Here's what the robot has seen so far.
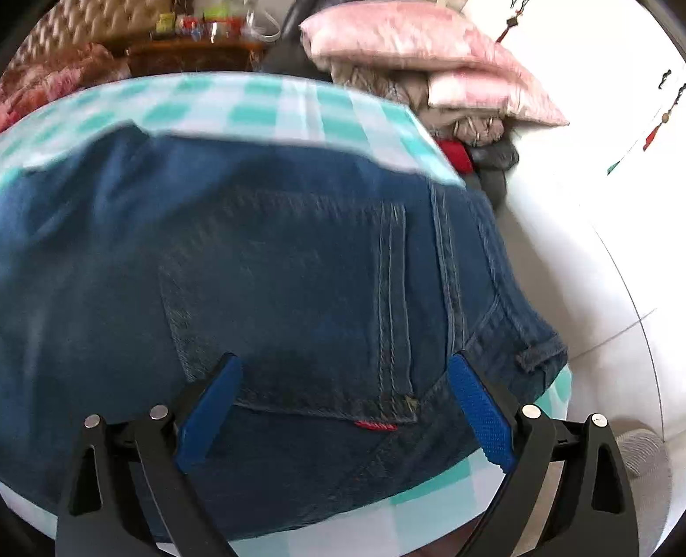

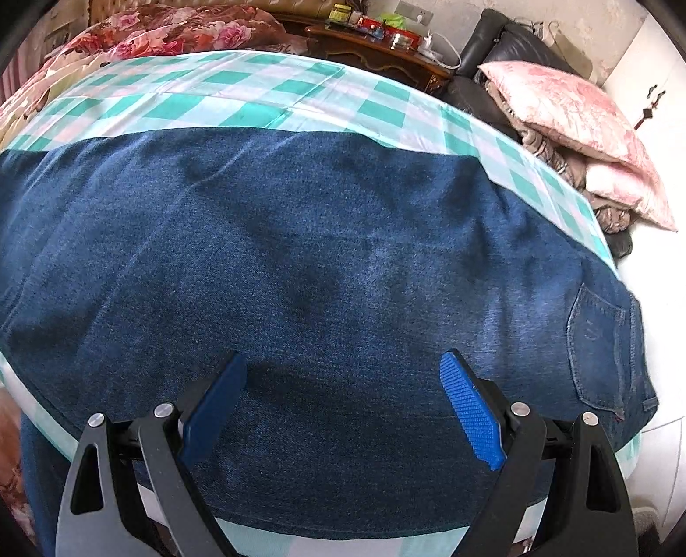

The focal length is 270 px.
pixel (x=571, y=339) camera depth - 16.2 cm
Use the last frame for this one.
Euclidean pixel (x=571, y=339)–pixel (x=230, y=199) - 28.0 cm
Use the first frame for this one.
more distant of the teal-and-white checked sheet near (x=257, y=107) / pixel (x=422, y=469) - the teal-and-white checked sheet near (x=257, y=107)
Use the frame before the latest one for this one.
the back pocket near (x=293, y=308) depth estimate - 13.4 cm
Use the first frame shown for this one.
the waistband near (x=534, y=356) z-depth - 14.5 cm
